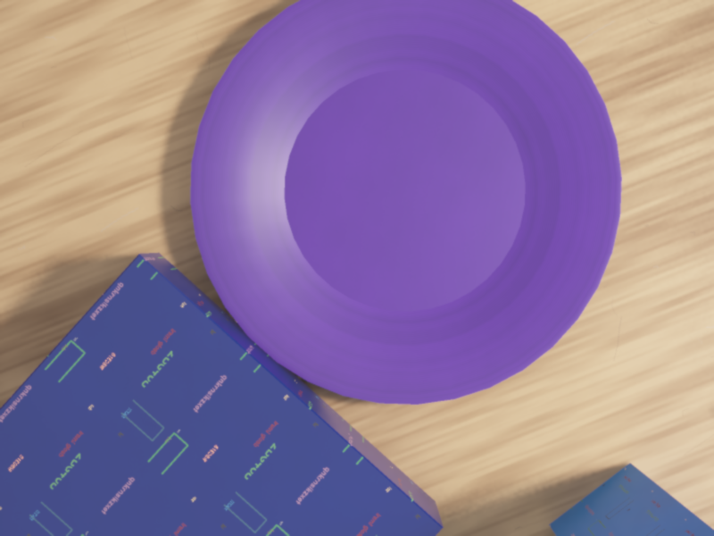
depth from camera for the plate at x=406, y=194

Depth: 0.575 meters.

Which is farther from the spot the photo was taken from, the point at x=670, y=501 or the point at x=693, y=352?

The point at x=693, y=352, I'd say.

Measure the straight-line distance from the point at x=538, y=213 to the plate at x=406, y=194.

Around 0.074 meters.

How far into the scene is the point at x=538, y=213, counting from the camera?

It's 0.573 meters away.

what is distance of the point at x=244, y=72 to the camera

I'd estimate 0.559 meters.

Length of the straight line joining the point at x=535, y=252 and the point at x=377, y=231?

Roughly 0.089 meters.

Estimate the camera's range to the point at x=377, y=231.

It's roughly 0.575 meters from the lens.

